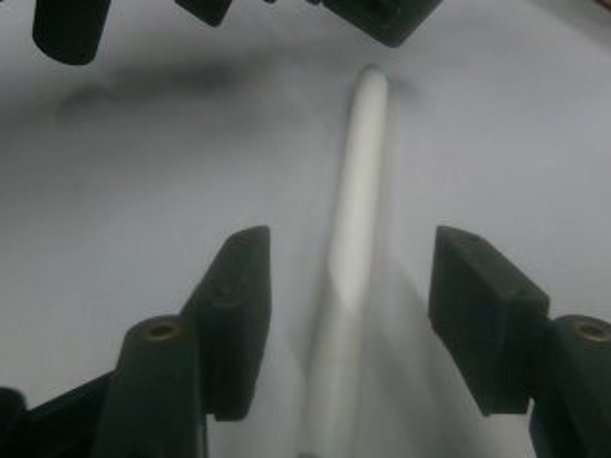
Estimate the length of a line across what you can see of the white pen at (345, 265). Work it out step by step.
True span: about 1.2 cm
Edges: (327, 263), (369, 268)
Apparent span = sqrt((369 - 327)^2 + (268 - 263)^2) = 42 px
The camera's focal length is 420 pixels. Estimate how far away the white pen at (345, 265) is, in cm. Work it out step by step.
Distance = focal length * true span / apparent span = 420 * 1.2 / 42 = 12.0 cm
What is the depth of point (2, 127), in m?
0.182
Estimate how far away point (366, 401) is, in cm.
10.6
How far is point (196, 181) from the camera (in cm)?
15.3
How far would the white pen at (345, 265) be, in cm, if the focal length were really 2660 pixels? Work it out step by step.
Distance = focal length * true span / apparent span = 2660 * 1.2 / 42 = 76.0 cm
